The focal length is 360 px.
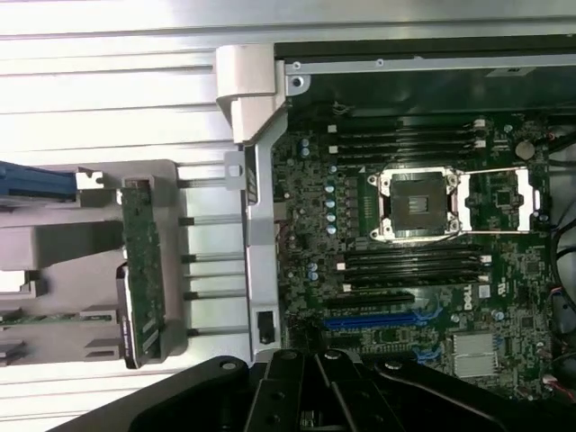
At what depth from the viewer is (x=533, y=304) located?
14.58 inches

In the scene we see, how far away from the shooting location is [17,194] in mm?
262

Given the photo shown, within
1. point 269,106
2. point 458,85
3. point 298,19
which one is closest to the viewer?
point 269,106

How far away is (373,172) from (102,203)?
280 mm

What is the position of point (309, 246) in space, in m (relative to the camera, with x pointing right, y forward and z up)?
(0.022, 0.362, -0.026)

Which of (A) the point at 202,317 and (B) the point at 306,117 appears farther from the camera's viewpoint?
(A) the point at 202,317

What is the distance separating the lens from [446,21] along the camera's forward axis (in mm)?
372

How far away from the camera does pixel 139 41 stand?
1.211 ft

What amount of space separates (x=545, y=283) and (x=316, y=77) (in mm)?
335

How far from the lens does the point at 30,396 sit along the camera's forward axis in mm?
378

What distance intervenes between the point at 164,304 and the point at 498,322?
347mm

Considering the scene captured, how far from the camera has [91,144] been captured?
37.1 centimetres

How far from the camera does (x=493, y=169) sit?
1.176ft

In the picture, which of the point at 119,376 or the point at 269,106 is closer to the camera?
the point at 269,106

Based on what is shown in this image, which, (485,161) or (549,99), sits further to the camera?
(485,161)

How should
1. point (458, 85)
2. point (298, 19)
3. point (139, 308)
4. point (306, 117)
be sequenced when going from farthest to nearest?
1. point (298, 19)
2. point (306, 117)
3. point (139, 308)
4. point (458, 85)

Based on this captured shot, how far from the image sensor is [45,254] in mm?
238

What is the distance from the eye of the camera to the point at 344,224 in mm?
362

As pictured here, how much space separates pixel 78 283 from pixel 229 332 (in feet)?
0.542

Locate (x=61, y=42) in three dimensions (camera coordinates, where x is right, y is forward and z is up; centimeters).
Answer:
(-23.7, 36.8, 18.7)

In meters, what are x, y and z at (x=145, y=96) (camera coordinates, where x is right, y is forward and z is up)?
(-0.149, 0.371, 0.130)

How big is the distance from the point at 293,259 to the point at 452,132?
0.207 m

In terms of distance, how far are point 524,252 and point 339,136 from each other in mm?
230
